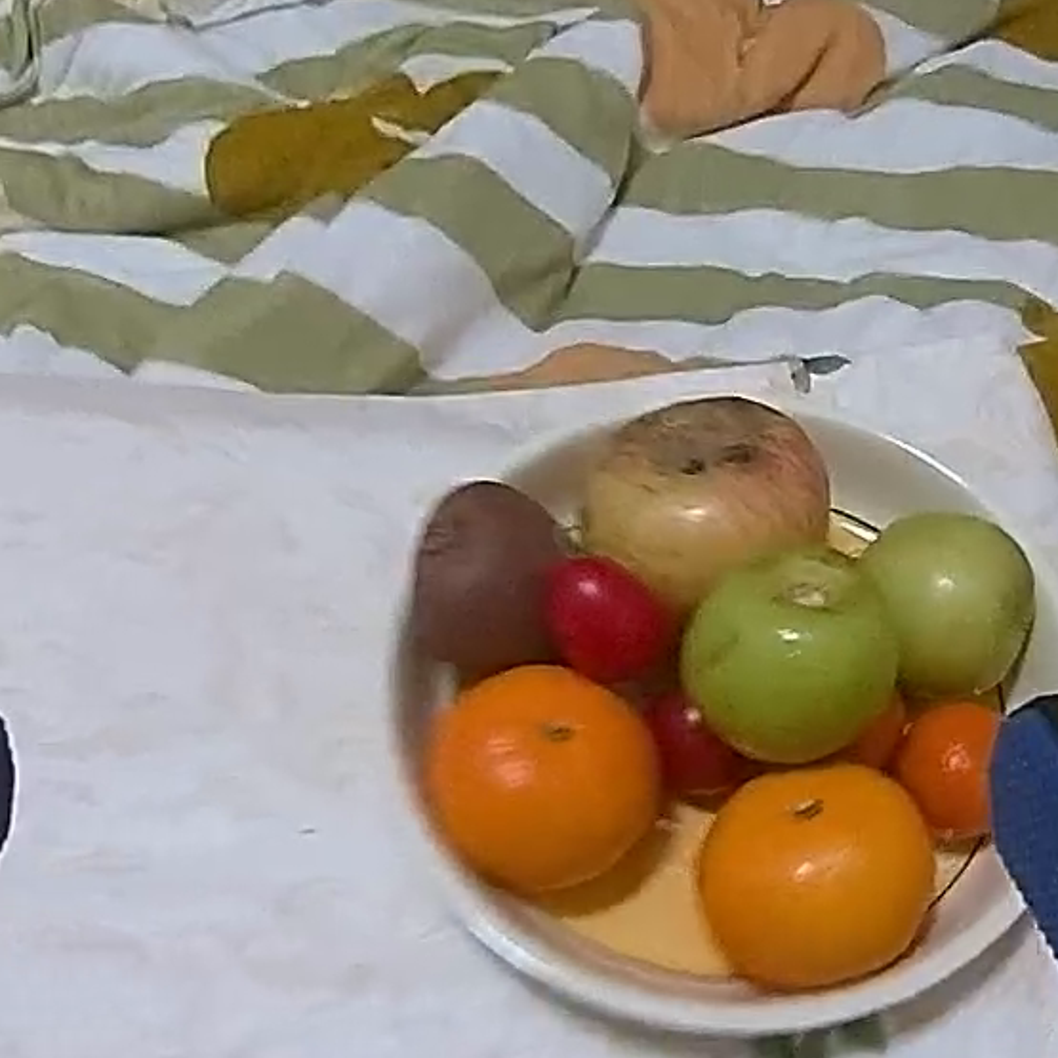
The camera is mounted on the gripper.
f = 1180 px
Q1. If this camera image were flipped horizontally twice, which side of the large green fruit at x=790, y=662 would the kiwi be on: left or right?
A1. left

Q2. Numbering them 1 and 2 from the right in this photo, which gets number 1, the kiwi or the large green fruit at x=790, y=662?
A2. the large green fruit

